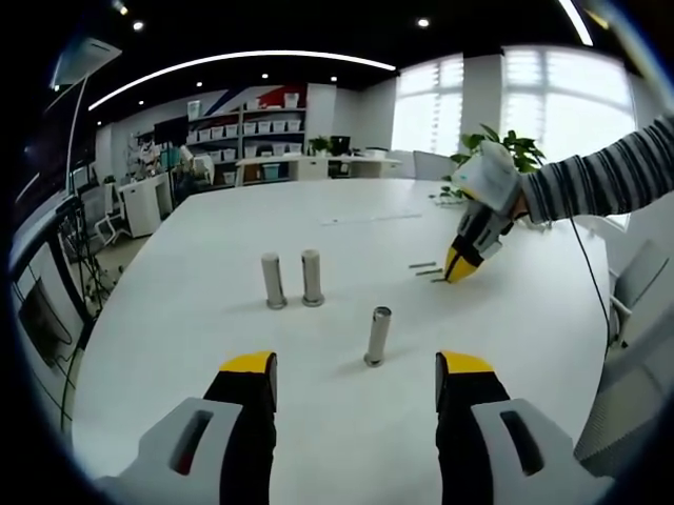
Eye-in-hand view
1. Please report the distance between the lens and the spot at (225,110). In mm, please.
3865 mm.
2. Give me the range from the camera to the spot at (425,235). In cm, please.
48.0 cm.
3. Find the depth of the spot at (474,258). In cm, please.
27.2 cm.
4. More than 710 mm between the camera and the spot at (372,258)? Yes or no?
No.
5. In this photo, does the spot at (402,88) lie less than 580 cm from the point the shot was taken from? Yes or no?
Yes.
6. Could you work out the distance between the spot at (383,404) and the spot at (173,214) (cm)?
79.6 cm.
